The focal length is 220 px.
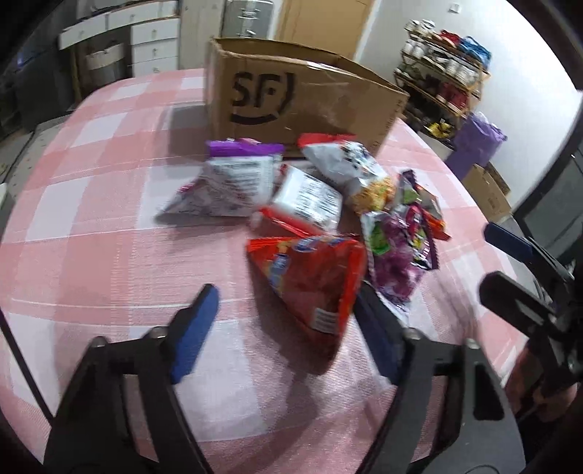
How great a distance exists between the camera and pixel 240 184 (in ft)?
0.487

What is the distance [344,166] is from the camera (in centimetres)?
19.5

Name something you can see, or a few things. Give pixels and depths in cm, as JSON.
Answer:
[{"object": "table", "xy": [110, 225], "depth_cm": 15.8}]

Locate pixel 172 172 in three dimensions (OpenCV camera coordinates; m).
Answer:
(-0.121, -0.061, 0.210)

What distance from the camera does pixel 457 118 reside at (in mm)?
1221

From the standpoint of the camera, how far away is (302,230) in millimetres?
181

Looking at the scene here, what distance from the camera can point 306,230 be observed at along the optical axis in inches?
7.11

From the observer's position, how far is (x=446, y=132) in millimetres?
1101

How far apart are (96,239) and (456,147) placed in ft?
6.096

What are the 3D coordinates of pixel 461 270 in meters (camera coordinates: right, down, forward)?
(0.225, 0.052, 0.221)

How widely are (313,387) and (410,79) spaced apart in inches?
89.31

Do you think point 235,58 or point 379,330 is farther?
point 235,58

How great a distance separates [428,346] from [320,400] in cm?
9.6

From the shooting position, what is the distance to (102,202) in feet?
0.552

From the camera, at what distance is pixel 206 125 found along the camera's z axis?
27.3 centimetres

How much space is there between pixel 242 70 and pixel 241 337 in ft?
0.670

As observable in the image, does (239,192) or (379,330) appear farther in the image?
(239,192)
